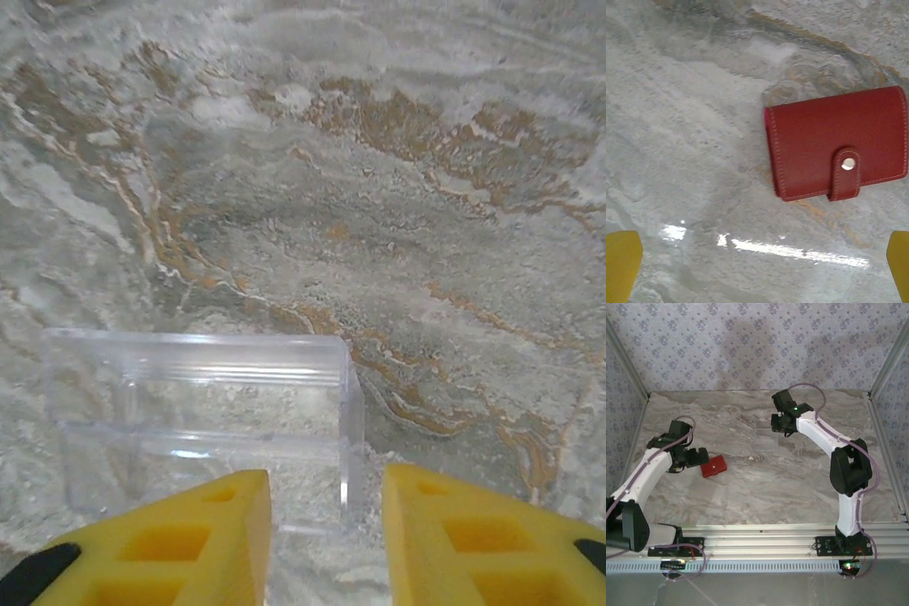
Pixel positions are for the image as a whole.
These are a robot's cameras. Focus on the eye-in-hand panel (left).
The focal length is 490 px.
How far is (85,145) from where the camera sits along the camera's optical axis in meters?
0.240

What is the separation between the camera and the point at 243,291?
0.220m

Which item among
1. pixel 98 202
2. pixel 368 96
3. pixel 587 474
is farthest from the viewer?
pixel 98 202

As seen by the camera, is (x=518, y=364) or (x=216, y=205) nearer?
(x=518, y=364)

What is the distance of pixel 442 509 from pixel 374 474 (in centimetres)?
14.0

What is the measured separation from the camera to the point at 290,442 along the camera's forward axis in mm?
212

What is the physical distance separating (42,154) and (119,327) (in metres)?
0.095

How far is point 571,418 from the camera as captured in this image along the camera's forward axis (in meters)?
0.191

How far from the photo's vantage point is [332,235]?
0.703 ft

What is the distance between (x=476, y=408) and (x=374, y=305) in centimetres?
5.9

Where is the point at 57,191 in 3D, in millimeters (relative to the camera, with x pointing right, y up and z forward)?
(-118, 54, 241)

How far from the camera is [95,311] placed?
233 mm

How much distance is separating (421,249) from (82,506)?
19.2 cm

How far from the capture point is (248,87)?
0.741ft

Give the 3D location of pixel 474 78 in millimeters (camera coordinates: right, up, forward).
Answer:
(73, 96, 207)

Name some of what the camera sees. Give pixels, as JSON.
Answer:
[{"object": "clear plastic stand", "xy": [206, 415]}]

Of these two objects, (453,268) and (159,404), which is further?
(159,404)

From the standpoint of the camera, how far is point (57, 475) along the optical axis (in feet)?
0.760
